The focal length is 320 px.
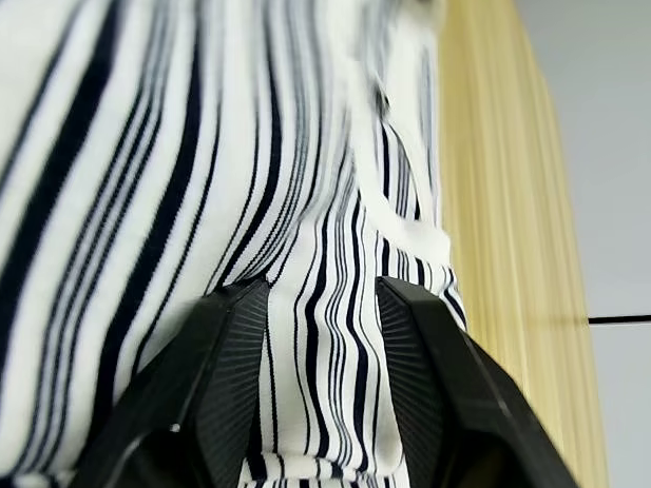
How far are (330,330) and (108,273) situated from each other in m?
0.07

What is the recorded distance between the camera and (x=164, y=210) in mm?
75

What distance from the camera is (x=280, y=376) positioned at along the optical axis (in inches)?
3.91

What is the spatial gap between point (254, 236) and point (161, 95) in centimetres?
4.0

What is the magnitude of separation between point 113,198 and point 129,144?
0.01 m

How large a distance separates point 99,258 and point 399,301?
0.215 ft

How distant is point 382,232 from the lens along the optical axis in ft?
0.49

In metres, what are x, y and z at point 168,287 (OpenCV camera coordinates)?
(-0.036, 0.010, 0.073)

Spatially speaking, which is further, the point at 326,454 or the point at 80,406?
the point at 326,454

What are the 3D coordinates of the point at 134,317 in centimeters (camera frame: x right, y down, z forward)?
(-4.1, 1.6, 6.8)

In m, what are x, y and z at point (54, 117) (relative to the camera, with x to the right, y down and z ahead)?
(-0.052, -0.024, 0.063)

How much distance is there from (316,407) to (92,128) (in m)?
0.10

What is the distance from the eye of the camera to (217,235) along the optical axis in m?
0.08

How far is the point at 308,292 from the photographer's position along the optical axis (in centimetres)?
11.2

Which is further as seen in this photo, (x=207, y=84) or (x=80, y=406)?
(x=207, y=84)

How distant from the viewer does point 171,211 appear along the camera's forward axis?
0.08 meters

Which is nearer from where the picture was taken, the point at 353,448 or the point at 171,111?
the point at 171,111

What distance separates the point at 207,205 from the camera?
0.267 ft

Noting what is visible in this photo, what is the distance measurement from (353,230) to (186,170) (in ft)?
0.23

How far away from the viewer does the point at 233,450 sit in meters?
0.07

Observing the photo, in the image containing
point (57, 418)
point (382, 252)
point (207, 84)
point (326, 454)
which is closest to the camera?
point (57, 418)

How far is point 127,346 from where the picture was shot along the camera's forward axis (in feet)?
0.22

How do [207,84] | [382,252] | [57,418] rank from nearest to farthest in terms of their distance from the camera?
[57,418]
[207,84]
[382,252]
